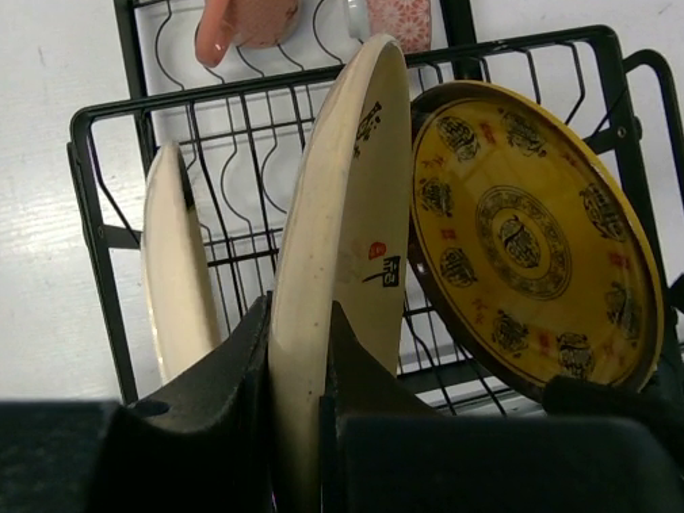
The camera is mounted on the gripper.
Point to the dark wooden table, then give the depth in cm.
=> Not in view
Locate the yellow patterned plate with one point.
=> (528, 236)
